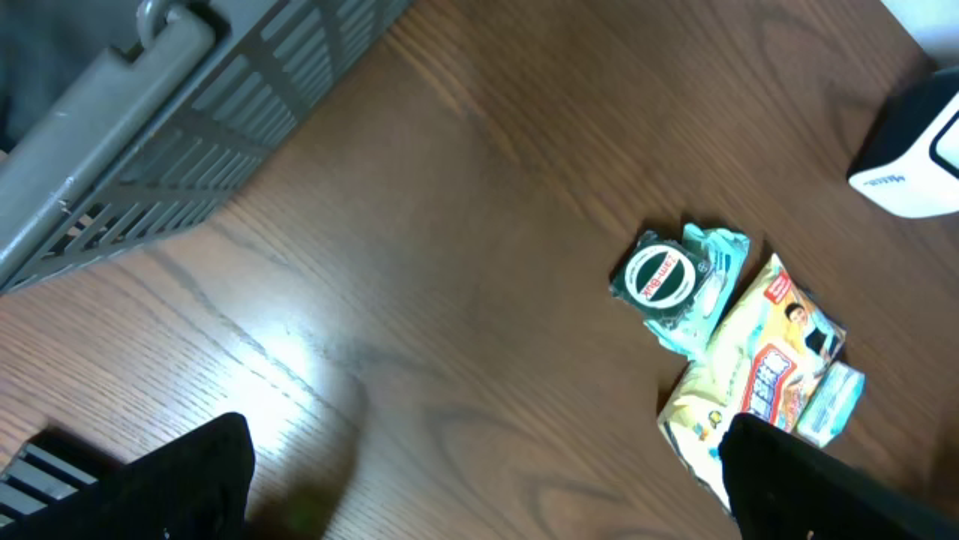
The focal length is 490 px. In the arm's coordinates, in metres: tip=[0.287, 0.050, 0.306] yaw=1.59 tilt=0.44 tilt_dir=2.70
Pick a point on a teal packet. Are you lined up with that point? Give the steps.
Teal packet: at (717, 245)
Where the gripper would land: (401, 286)
Gap right in the picture ≈ 0.268 m
Gap up in the picture ≈ 0.038 m
Picture right, in the arm's axes = (cos(yaw), sin(yaw)) = (cos(1.59), sin(1.59)) = (-0.019, 1.000)
Picture up, in the arm's axes = (-sin(yaw), cos(yaw)) = (-1.000, -0.019)
Move = gap right * picture right + gap up * picture up = 0.268 * (-0.019, 1.000) + 0.038 * (-1.000, -0.019) = (-0.043, 0.267) m
Goal = tip + move = (0.287, 0.050) + (-0.043, 0.267) = (0.244, 0.317) m
Length of the move = sqrt((-0.043)^2 + 0.267^2) = 0.270 m
Lined up (within 0.02 m)? 0.270 >= 0.02, so no
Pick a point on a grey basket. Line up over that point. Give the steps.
Grey basket: at (122, 204)
Where the gripper would land: (401, 286)
Gap right in the picture ≈ -0.120 m
Gap up in the picture ≈ 0.051 m
Picture right, in the arm's axes = (cos(yaw), sin(yaw)) = (cos(1.59), sin(1.59)) = (-0.019, 1.000)
Picture up, in the arm's axes = (-sin(yaw), cos(yaw)) = (-1.000, -0.019)
Move = gap right * picture right + gap up * picture up = -0.120 * (-0.019, 1.000) + 0.051 * (-1.000, -0.019) = (-0.049, -0.121) m
Goal = tip + move = (0.287, 0.050) + (-0.049, -0.121) = (0.238, -0.071) m
Length of the move = sqrt((-0.049)^2 + (-0.121)^2) = 0.131 m
Already lined up (within 0.02 m)? 0.131 >= 0.02, so no
